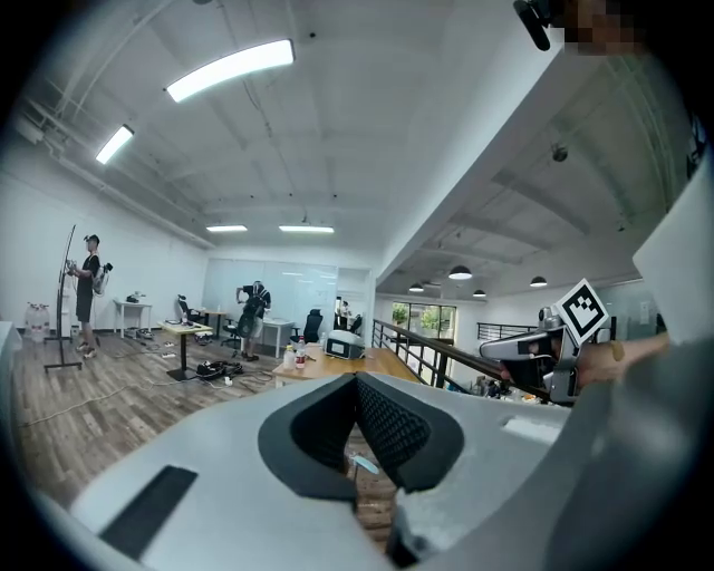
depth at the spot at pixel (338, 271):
4.83 m
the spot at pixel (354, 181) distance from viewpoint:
3.19 m
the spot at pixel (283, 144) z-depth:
2.27 m
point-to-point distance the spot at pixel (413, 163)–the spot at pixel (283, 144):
2.21 m
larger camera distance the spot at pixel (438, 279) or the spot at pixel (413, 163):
the spot at pixel (438, 279)
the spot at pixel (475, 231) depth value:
3.95 m
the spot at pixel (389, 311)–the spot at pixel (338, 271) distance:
3.42 m
